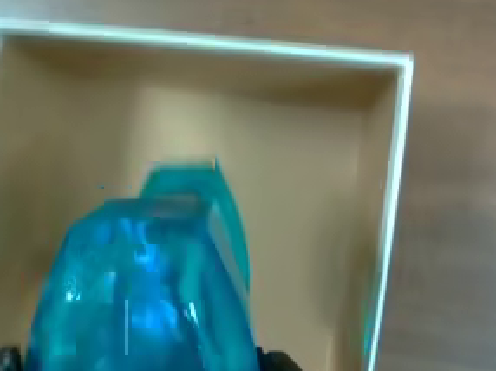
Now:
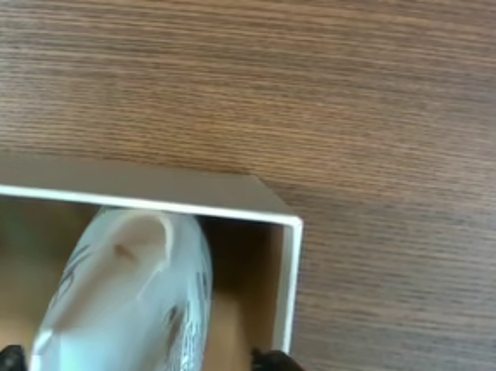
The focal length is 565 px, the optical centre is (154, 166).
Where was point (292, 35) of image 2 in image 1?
out of view
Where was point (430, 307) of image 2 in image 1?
out of view
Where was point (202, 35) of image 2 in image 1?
out of view
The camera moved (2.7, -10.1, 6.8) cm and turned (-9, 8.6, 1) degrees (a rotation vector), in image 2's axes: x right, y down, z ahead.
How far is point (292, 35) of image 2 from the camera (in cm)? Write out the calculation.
Match in image 1: out of view, so can't triangulate
Depth by eye ≈ 24.8 cm
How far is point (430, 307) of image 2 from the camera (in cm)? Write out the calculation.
Match in image 1: out of view, so can't triangulate
Depth by eye ≈ 25.6 cm
